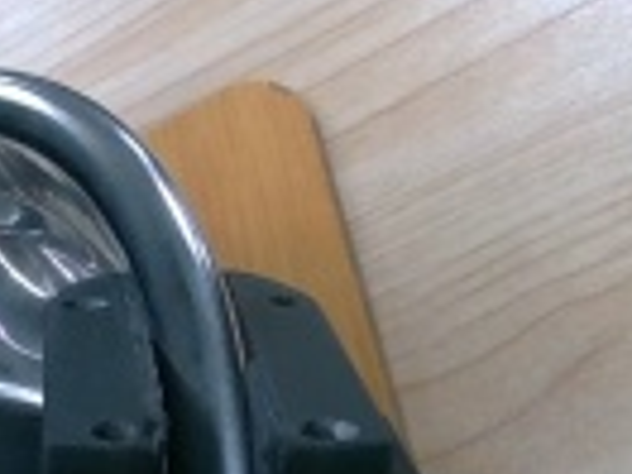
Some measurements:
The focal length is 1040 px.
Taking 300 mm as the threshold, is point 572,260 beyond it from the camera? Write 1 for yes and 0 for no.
0
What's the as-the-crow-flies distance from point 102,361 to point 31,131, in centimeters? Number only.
4.8
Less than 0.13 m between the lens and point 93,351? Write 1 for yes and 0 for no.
1
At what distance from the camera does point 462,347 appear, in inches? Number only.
5.3
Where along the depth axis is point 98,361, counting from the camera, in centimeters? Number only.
8.7
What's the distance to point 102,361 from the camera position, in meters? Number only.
0.087
